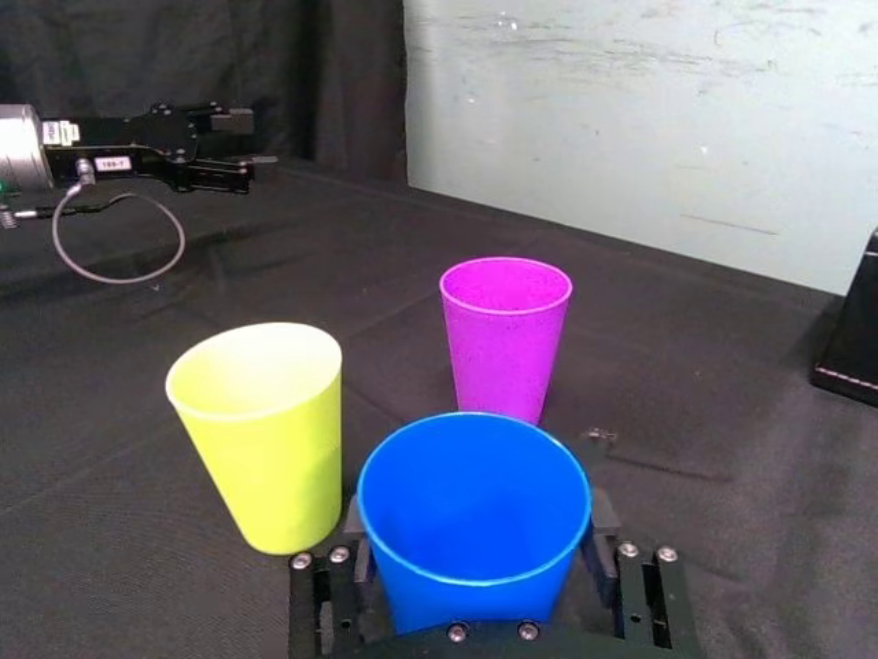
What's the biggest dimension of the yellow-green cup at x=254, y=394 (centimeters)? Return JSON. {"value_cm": 9.2}
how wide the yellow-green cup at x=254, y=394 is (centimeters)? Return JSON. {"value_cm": 5.2}
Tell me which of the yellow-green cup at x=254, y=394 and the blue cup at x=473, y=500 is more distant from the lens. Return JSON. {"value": "yellow-green cup"}
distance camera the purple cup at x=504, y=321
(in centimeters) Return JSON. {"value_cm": 23.6}
